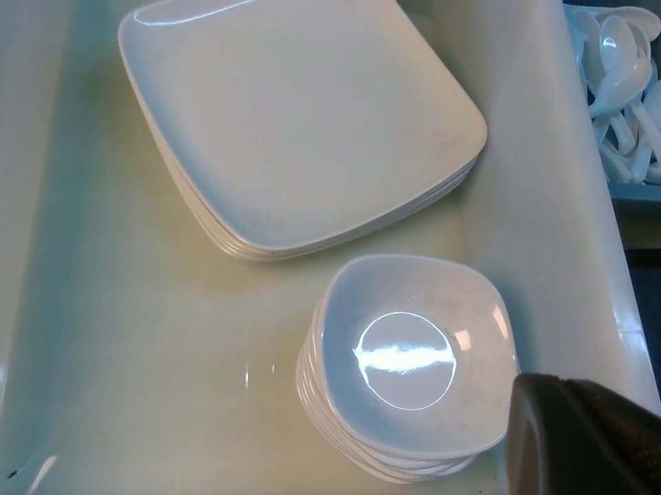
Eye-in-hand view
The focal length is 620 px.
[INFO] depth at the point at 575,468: 8.2 cm
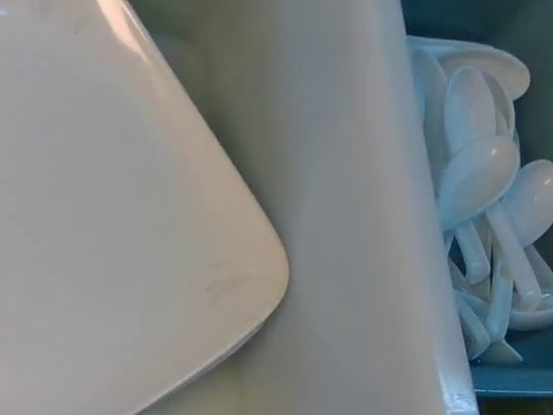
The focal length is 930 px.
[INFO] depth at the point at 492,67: 63.8 cm
